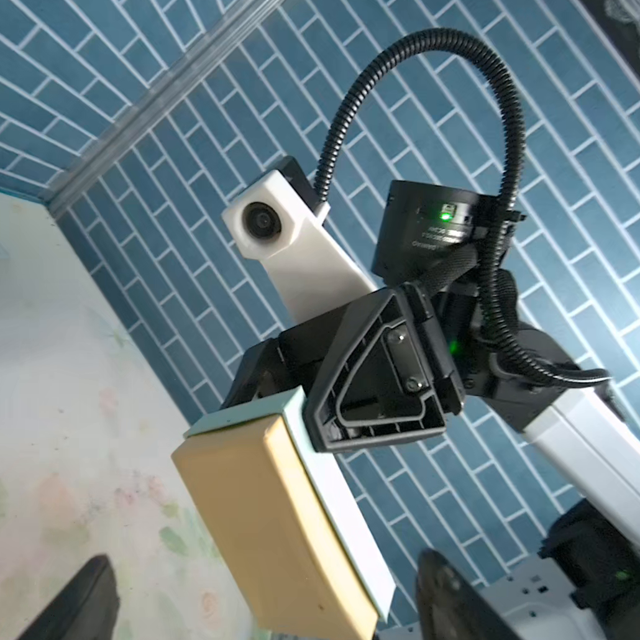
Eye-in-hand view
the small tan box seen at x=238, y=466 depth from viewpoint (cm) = 13.4
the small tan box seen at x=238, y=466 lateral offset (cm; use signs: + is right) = -0.8
